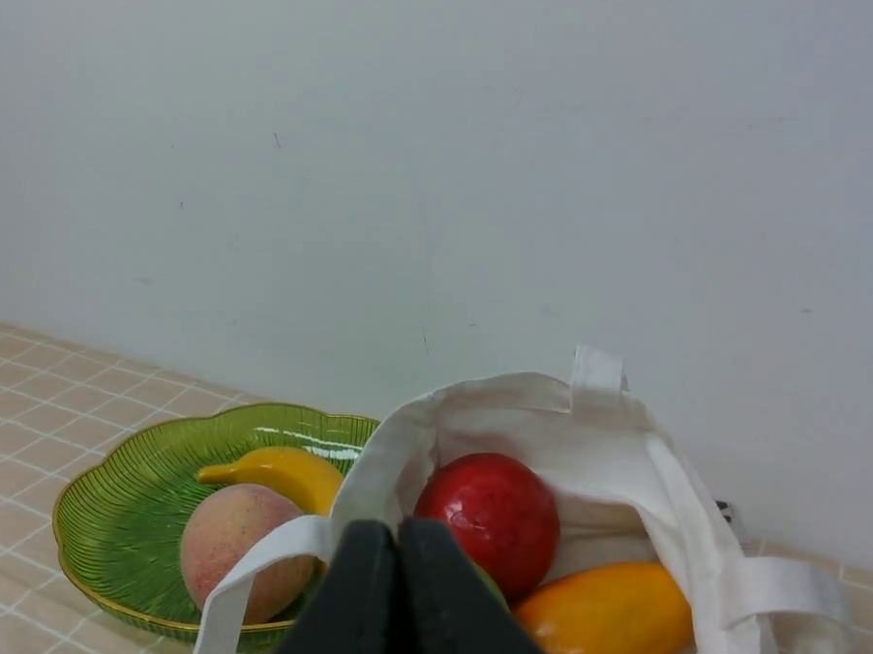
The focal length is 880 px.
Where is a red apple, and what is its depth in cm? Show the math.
Location: (485, 494)
Endpoints: (444, 466), (551, 563)
Size in pixels = √((551 - 444)² + (563 - 466)²) = 144 px
Real size ≈ 7.7 cm
Depth = focal length · real size / size in pixels = 880 · 7.7 / 144 = 47.1 cm
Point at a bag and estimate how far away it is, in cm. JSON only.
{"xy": [579, 430], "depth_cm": 48.6}
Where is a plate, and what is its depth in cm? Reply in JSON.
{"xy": [128, 502], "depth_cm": 63.6}
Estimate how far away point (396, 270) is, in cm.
67.2
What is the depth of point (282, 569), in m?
0.501
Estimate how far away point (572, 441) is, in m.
0.493
